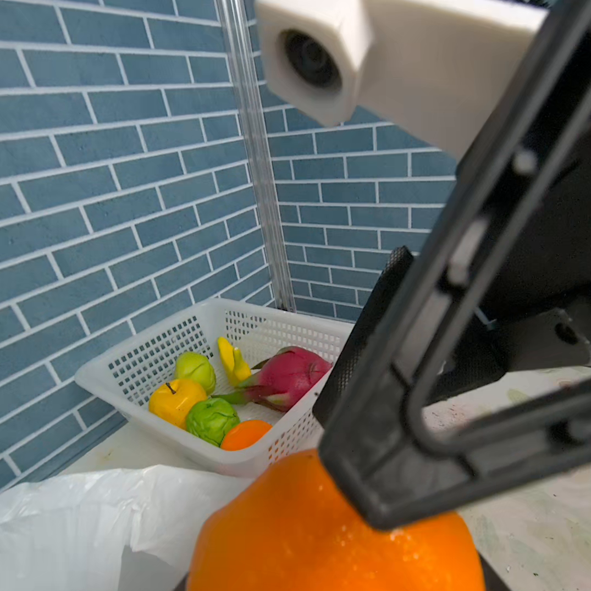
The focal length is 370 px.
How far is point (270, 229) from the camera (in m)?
0.83
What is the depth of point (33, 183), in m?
0.46
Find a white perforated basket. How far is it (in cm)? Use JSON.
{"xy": [125, 373], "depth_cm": 57.2}
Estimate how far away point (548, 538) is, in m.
0.37
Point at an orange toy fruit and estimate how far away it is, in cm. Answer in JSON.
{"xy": [253, 579], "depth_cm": 6.3}
